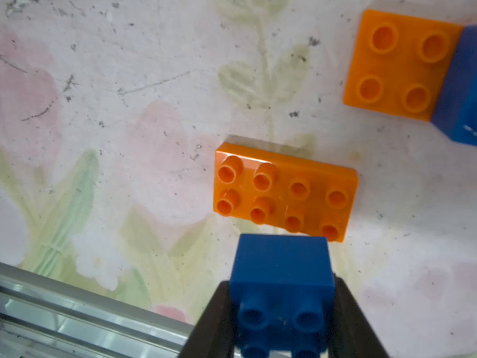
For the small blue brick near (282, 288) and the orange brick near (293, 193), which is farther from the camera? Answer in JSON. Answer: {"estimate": "orange brick"}
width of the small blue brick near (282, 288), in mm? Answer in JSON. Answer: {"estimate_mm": 31}
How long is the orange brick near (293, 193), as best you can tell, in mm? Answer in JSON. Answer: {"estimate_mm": 61}
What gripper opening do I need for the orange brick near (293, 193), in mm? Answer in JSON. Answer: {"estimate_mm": 31}
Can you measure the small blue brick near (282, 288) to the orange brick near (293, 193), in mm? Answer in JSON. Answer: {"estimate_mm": 40}
